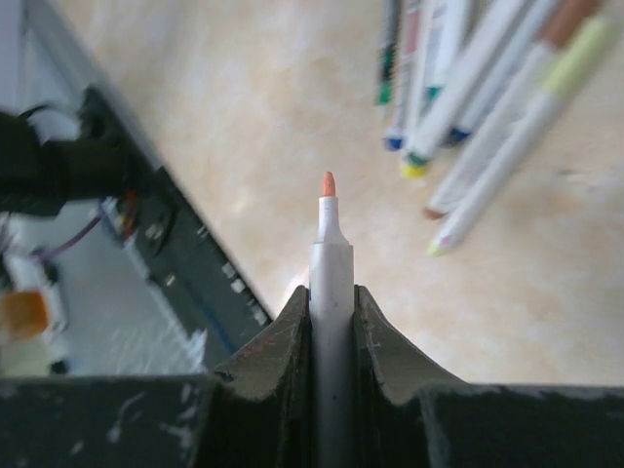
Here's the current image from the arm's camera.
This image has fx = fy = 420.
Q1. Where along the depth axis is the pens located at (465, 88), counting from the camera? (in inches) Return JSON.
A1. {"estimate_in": 7.1}

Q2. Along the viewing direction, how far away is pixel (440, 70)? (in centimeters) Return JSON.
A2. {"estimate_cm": 19.3}

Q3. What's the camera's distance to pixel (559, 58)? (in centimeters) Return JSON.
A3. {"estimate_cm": 16.8}

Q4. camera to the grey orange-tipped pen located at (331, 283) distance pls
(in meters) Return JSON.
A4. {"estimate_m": 0.117}

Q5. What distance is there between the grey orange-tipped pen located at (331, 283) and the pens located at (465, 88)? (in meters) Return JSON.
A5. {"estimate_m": 0.119}

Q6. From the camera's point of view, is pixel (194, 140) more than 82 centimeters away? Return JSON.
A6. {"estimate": false}

